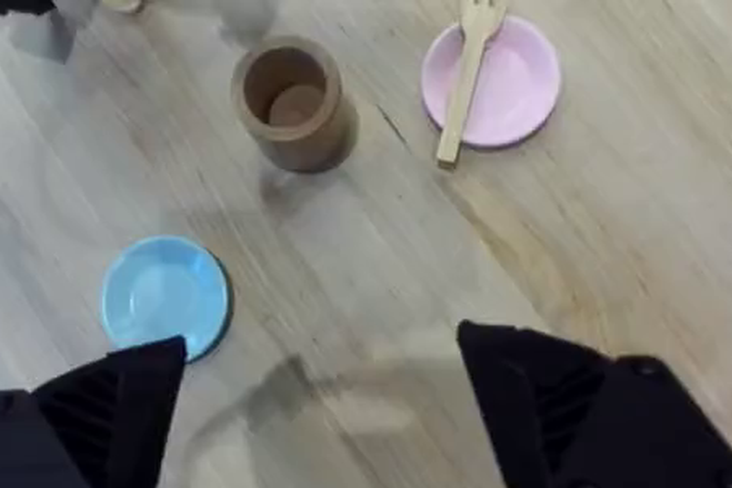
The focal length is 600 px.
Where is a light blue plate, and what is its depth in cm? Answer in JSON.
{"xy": [165, 296], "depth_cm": 36.5}
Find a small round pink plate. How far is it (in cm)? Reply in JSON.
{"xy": [492, 80], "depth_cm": 35.1}
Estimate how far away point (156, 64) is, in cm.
38.2
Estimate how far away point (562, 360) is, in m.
0.143
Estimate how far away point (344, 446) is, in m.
0.348
